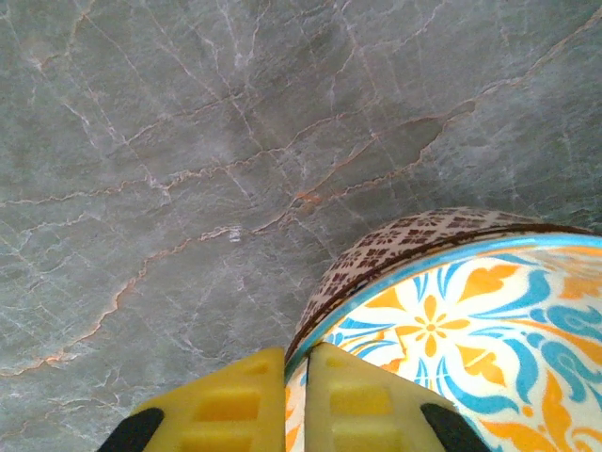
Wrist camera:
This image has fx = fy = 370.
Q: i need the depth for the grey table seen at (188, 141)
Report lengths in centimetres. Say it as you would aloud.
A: Fourteen centimetres
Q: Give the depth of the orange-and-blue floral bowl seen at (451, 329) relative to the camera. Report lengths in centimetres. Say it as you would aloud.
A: Fourteen centimetres
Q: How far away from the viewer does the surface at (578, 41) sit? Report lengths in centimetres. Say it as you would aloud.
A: Twelve centimetres
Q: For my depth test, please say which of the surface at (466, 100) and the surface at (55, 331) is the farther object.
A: The surface at (55, 331)
